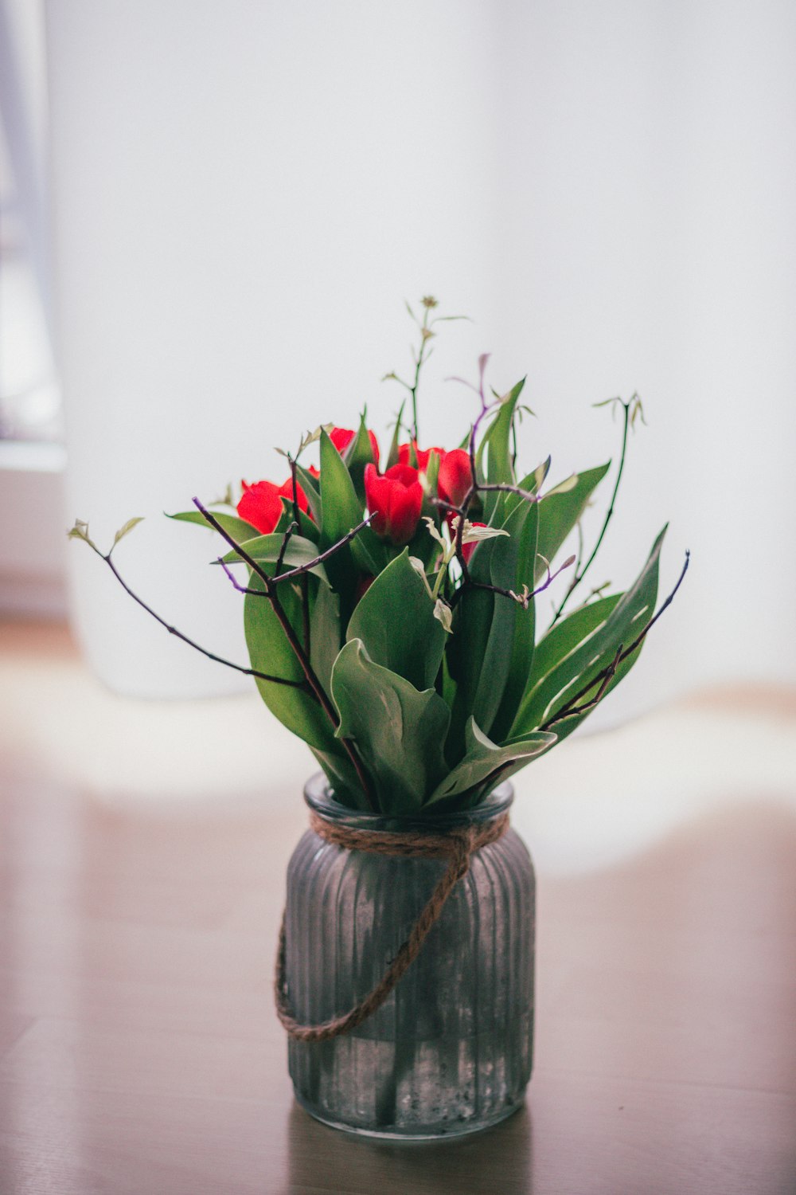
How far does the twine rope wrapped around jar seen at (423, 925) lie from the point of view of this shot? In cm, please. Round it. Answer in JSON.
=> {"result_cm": 87}
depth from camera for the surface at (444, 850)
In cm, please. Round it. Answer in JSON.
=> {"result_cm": 88}
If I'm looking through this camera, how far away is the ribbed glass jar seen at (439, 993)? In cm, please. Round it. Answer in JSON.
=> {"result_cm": 88}
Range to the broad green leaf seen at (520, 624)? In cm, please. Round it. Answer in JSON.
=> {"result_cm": 87}
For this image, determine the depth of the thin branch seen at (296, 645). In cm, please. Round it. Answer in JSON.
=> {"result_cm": 84}
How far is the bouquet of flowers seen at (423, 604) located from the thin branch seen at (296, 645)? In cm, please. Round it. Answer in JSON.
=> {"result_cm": 5}
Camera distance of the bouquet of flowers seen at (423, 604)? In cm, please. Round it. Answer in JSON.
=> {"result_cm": 84}
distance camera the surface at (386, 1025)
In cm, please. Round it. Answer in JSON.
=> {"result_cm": 88}
